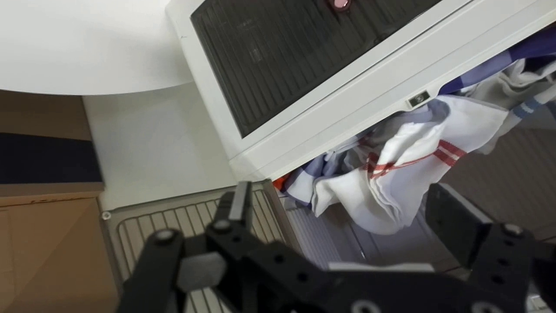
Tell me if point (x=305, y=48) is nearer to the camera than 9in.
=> no
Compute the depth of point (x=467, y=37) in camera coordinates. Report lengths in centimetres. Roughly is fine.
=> It's roughly 26cm from the lens.
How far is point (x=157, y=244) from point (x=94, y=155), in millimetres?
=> Close to 1070mm.
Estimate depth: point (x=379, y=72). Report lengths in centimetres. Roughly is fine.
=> I'd estimate 30cm.
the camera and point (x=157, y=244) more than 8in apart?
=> no
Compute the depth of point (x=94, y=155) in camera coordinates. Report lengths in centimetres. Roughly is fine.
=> The depth is 102cm.
